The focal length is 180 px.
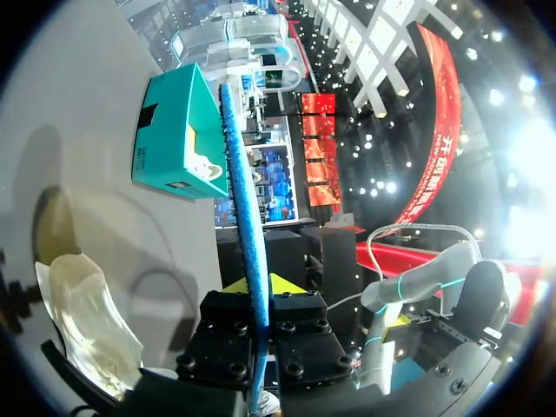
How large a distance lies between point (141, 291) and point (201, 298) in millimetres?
346

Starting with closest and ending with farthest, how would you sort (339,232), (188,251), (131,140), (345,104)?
(131,140) < (188,251) < (339,232) < (345,104)

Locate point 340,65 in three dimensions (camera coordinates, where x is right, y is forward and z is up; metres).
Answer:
(2.922, 5.677, 6.005)

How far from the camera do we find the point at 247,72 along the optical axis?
14.778 ft

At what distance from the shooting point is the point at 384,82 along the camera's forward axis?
3.99m

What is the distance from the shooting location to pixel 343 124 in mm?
6351

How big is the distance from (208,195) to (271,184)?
6135 millimetres

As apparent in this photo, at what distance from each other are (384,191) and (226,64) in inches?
239.65

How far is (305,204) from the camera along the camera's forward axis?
673.2 centimetres

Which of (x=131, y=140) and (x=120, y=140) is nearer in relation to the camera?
(x=120, y=140)

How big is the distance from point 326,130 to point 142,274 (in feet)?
24.32

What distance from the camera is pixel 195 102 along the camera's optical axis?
487mm

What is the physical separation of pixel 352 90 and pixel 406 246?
585.4 centimetres

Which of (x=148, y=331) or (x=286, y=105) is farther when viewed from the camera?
(x=286, y=105)

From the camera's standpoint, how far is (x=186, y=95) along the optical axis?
0.32m

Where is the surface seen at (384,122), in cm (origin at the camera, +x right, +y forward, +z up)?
(354.0, 450.9, 265.9)

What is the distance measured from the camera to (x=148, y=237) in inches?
14.23

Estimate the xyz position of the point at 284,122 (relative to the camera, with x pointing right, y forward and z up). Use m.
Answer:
(0.506, 6.514, 3.253)

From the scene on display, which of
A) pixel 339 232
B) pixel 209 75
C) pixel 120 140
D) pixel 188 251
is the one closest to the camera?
pixel 120 140

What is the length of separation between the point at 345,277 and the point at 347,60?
7790mm

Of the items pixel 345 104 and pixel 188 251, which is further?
pixel 345 104

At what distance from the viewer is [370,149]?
5294 millimetres

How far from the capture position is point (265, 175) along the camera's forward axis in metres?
6.67
